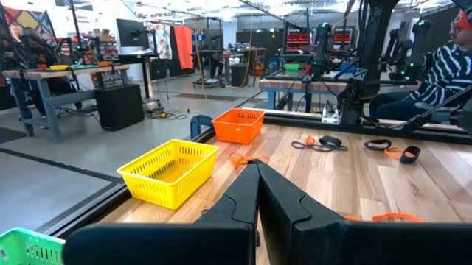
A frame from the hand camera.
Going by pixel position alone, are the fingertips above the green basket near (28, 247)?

Yes.

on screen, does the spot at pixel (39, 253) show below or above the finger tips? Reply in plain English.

In the picture, the spot at pixel (39, 253) is below the finger tips.

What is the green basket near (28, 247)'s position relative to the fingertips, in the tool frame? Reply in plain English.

Shift 234 millimeters to the left, 145 millimeters down and 99 millimeters forward.

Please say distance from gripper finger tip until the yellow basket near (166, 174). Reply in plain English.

Around 398 millimeters, I'd say.

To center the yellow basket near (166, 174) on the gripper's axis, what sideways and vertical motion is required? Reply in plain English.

The sideways and vertical offset from the gripper's axis to the yellow basket near (166, 174) is 153 millimeters to the left and 180 millimeters down.

